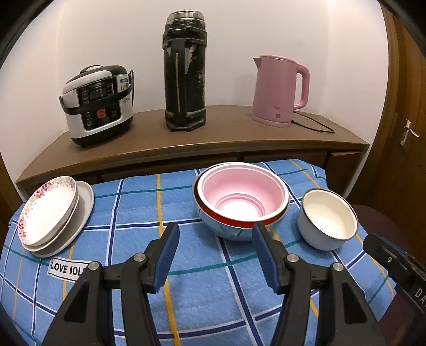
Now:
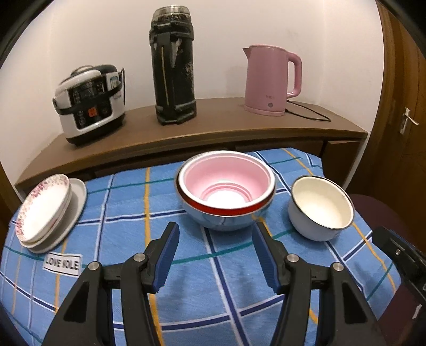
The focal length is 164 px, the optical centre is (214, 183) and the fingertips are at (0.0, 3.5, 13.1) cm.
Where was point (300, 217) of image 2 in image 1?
[309, 227]
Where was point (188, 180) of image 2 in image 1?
[205, 190]
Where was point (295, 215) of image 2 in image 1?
[303, 226]
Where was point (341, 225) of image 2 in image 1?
[345, 236]
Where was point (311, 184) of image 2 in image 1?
[319, 196]
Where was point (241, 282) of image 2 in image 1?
[256, 289]
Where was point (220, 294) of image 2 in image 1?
[236, 301]
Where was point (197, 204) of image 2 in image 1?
[215, 214]
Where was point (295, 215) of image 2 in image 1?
[304, 226]
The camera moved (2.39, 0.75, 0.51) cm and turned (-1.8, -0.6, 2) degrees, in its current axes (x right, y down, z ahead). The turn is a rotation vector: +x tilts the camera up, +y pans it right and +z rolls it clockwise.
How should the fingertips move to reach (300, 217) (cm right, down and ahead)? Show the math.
In image 1: (309, 227)
Lens distortion: too large to triangulate
Depth ~ 17.3 cm
Right of the camera ~ 10.3 cm
Down from the camera ~ 4.0 cm
Offset = (right, down, depth) - fingertips = (10.3, 4.0, 17.3) - (0.0, 3.5, 13.1) = (10.3, 0.5, 4.2) cm
Between the fingers? no
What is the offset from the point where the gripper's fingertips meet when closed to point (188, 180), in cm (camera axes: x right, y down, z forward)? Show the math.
In image 1: (205, 190)
Lens distortion: small
Without the rotation = (205, 190) rotated by (1.8, 0.6, -2) degrees = (207, 185)
Parallax in x = 207 - 188 = 19 px
Pixels from centre = 207 - 214 = -7 px
Depth = (focal length * move right - pixels from centre * move ahead) / parallax = (164 * 2.39 - (-7) * 0.51) / 19 = (391.96 - (-3.57)) / 19 = 395.53 / 19 = 20.8 cm
Right of the camera = (x - centre x) * depth / focal length = (188 - 214) * 20.8 / 164 = -3.3 cm
Down from the camera = (y - centre y) * depth / focal length = (180 - 183) * 20.8 / 164 = -0.4 cm
Offset = (right, down, depth) - fingertips = (-3.3, -0.4, 20.8) - (0.0, 3.5, 13.1) = (-3.3, -3.9, 7.7) cm
Between the fingers? no
